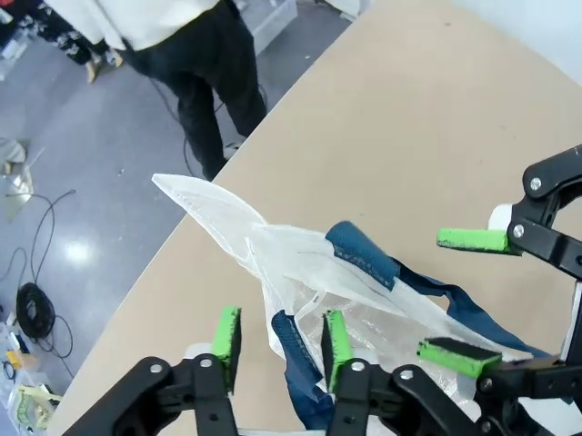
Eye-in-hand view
Judging by depth only, is the point at (471, 84) nearer to the viewer than the point at (101, 195)? Answer yes or no. Yes.
From where the camera is, is the point at (49, 107) the more distant one compared to the point at (36, 421)? Answer yes or no. Yes.
depth of the point at (63, 291) relative to the point at (451, 58), how much more
Answer in a sentence. My estimate is 1.10 metres.
Roughly how far is the point at (101, 195) from the point at (49, 107) in the actual scene? Tell me briefly. Looks like 1.01 metres.
Estimate the distance that separates the point at (451, 58) and the point at (50, 158). Tell me briefly. About 2.19 metres.
Work out how far the point at (50, 158) is from the camera's viewpoint. Answer in a sentence. It's about 1.71 metres away.
Find the distance between the point at (36, 421) and the point at (63, 291). Tell me briefly. About 0.82 metres apart.
